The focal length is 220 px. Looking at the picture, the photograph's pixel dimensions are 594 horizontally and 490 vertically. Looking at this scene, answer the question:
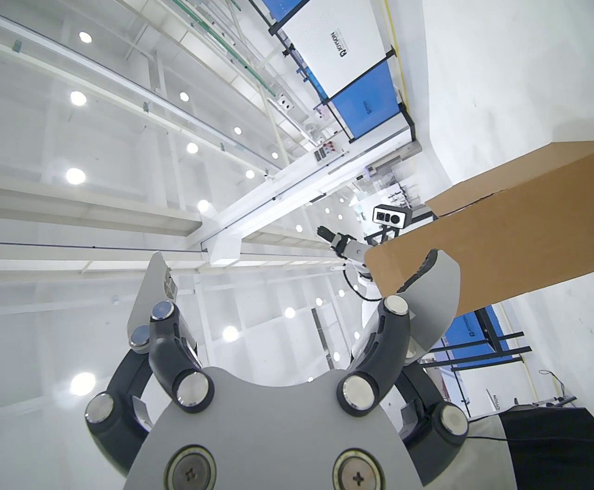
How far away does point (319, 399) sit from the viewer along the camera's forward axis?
55mm

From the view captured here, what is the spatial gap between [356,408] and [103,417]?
0.07 meters

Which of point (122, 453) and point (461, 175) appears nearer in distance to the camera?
point (122, 453)

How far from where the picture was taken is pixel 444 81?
0.32 meters

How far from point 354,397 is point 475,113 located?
15.34 inches

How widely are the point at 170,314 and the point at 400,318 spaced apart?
0.08 meters

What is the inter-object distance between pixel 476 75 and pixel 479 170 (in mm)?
183

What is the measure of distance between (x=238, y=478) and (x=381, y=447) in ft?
0.10

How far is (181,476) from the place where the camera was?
44mm

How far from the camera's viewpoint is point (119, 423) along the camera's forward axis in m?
0.06

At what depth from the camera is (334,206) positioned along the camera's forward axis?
210.06 inches

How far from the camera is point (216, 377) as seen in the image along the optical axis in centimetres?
6.1

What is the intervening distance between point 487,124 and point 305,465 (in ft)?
1.27

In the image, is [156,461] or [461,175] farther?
[461,175]

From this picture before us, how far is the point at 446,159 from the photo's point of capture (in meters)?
0.51

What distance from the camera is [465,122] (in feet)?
1.04

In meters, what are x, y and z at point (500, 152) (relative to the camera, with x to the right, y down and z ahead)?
(0.284, -0.111, 0.262)

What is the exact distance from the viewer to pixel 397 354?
65mm

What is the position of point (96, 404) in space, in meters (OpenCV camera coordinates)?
(-0.057, 0.051, 0.064)

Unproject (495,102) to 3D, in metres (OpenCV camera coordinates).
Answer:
(0.238, -0.151, 0.220)
